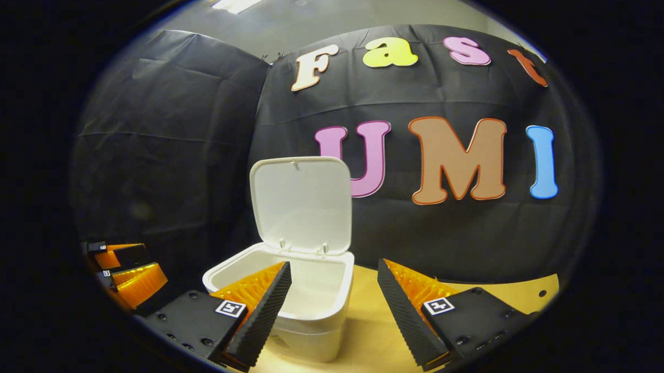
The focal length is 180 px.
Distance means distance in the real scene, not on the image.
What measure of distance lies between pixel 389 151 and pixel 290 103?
65.6 cm

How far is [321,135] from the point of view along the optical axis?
78.7cm

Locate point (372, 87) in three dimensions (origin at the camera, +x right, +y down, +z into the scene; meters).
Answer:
(0.168, -0.468, 0.643)

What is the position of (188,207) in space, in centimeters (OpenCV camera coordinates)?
(-78.4, 11.3, 76.2)

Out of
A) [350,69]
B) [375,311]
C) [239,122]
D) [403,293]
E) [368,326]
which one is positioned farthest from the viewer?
[239,122]

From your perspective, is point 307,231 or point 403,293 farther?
point 307,231

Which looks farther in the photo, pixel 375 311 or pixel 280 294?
pixel 375 311

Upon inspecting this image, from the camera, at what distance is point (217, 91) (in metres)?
0.735

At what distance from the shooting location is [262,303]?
0.249ft

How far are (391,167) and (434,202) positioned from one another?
206 millimetres

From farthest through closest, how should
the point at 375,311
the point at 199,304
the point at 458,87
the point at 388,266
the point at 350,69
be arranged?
the point at 350,69 > the point at 458,87 > the point at 375,311 > the point at 388,266 > the point at 199,304

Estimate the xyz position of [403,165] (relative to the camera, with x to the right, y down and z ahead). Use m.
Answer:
(0.248, -0.085, 0.595)

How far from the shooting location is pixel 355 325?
0.326 meters

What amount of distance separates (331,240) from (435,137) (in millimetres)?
502

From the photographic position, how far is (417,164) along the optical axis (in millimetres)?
569

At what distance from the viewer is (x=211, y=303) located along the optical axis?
59 mm

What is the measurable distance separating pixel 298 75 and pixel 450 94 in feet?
2.773

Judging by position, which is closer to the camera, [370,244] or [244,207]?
[370,244]

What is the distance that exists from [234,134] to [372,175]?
0.841 metres

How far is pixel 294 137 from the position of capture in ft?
2.895

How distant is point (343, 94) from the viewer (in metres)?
0.725

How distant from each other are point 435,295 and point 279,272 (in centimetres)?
11.2

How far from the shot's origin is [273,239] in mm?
358
